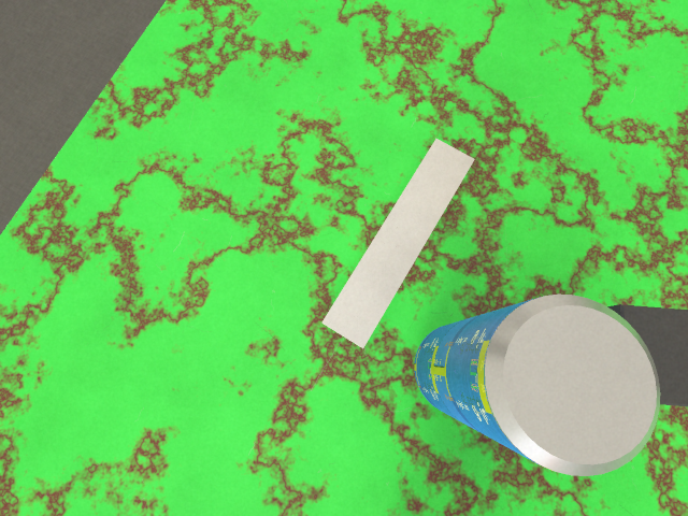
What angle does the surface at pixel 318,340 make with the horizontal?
0°

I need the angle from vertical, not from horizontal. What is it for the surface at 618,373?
90°

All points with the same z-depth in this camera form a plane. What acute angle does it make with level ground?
13°

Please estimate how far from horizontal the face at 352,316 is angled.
0°

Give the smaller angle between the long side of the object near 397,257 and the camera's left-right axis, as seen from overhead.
58°

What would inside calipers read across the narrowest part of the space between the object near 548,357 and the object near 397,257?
0.03 m

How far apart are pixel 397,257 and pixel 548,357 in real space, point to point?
0.15 m

